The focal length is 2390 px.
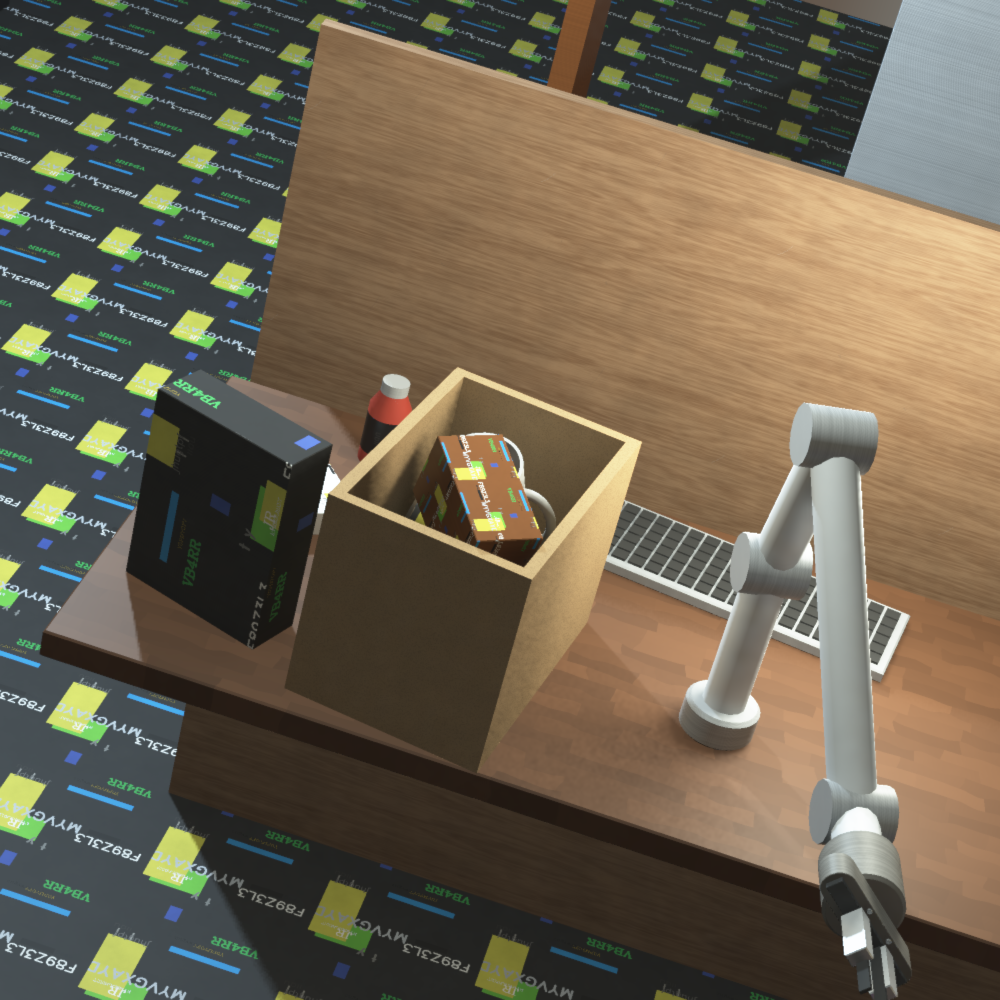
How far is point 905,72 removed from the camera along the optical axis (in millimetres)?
3960

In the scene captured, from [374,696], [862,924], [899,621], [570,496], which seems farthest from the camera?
[899,621]

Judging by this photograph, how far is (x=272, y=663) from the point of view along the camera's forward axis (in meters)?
2.265

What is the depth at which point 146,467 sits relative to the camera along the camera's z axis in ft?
7.448

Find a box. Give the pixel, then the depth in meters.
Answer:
(227, 507), 2.229 meters

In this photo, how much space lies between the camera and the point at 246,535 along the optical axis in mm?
2228

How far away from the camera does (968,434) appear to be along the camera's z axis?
269.5cm

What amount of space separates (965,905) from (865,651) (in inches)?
11.22

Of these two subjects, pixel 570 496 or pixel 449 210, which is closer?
pixel 570 496

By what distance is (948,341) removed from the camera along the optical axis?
2.647m

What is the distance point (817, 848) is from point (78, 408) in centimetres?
206.5

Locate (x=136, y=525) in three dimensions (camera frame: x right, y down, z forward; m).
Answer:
(-0.350, 0.025, 2.305)

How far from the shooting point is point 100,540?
3661mm

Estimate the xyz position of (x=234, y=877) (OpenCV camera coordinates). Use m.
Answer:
(-0.344, 0.488, 3.095)

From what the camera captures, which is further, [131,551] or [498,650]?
[131,551]

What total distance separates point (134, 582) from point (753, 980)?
119.8 centimetres

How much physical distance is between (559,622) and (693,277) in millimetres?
555

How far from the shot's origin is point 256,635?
2.267m
